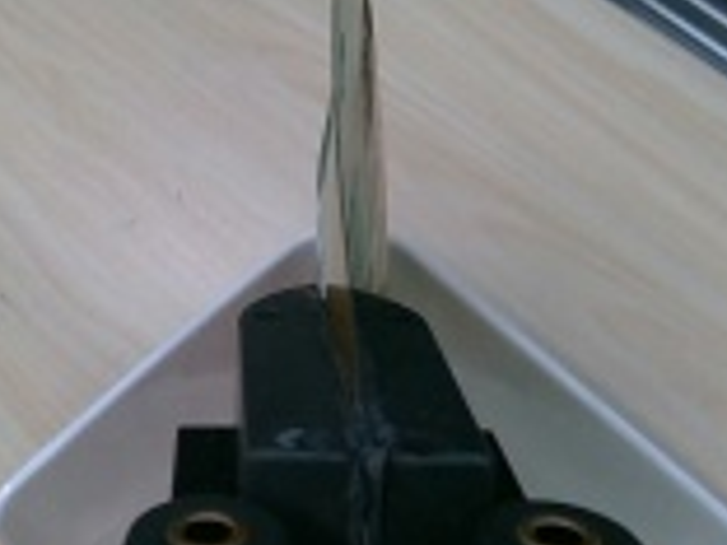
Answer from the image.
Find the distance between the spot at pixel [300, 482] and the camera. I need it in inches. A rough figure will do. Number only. 3
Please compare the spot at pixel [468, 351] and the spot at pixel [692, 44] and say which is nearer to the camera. spot at pixel [468, 351]
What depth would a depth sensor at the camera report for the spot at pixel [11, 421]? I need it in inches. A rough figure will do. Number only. 13
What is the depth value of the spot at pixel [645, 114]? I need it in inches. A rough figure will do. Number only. 16
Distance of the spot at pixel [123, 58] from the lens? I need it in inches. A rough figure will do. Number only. 15
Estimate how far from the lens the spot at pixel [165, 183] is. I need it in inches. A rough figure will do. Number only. 15
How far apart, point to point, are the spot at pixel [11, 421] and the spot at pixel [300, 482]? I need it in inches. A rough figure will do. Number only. 11
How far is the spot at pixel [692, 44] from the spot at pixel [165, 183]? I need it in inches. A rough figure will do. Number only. 39
